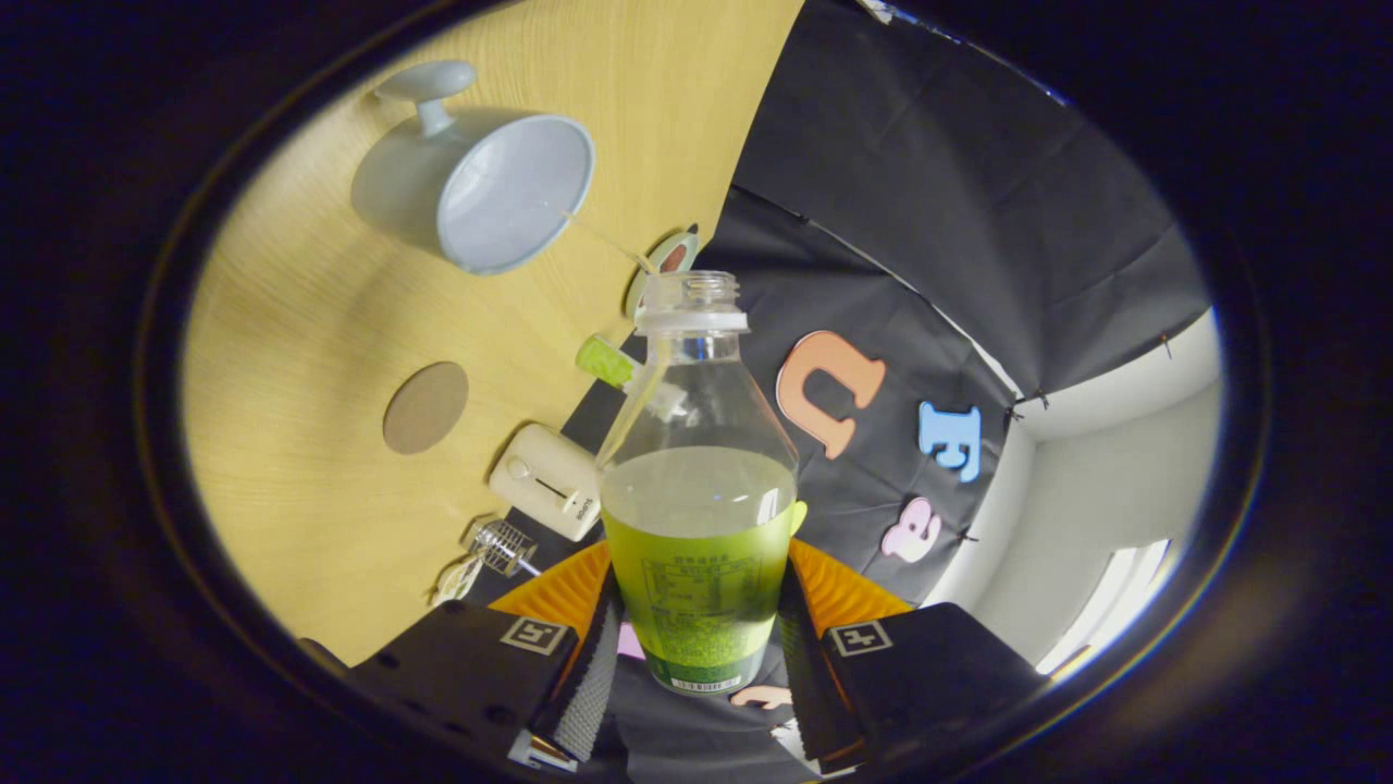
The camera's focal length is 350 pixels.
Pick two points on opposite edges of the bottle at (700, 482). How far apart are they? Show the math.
Real size ≈ 6.0 cm
Opposite edges: (599, 491), (795, 474)
Apparent size = √((795 - 599)² + (491 - 474)²) = 197 px
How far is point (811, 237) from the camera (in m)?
0.84
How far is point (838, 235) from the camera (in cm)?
85.3
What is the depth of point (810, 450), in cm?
87.4
